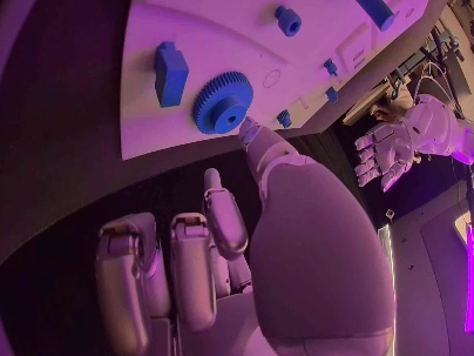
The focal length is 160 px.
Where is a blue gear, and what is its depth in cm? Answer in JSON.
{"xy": [223, 102], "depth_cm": 12.2}
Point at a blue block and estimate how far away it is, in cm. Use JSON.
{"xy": [170, 67], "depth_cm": 5.9}
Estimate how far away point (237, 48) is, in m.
0.099
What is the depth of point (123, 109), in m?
0.079
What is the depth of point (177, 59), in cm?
6.4
